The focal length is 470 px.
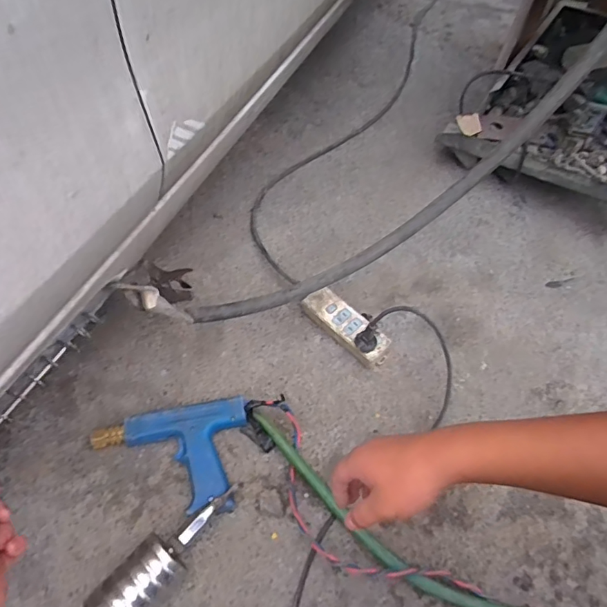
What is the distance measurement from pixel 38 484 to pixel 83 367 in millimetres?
178

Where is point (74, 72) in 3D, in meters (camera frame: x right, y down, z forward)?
(-0.168, -0.170, 0.349)

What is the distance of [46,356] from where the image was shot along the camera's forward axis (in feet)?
1.623

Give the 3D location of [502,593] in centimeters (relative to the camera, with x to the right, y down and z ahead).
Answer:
(24.6, 35.8, 58.6)

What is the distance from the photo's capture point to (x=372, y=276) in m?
0.881

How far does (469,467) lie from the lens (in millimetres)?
390

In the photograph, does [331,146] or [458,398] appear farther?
[331,146]

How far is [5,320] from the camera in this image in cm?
37.2

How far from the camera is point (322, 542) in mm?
615

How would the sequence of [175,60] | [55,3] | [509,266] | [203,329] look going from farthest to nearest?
[509,266]
[203,329]
[175,60]
[55,3]

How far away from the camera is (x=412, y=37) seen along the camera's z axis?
138.0 cm

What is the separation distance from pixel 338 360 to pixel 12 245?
20.29 inches

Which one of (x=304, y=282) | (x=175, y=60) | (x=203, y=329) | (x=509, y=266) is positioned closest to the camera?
(x=175, y=60)

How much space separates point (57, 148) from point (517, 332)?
731mm

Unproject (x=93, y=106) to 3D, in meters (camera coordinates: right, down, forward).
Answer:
(-0.167, -0.157, 0.378)

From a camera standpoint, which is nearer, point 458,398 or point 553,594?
point 553,594

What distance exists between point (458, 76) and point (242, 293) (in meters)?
0.911

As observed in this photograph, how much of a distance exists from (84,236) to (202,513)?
368mm

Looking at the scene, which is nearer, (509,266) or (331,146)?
(509,266)

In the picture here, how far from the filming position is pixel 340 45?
1328 millimetres

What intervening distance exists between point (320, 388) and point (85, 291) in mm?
383

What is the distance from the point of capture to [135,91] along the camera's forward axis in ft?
1.382

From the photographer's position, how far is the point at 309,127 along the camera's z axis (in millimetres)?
1104
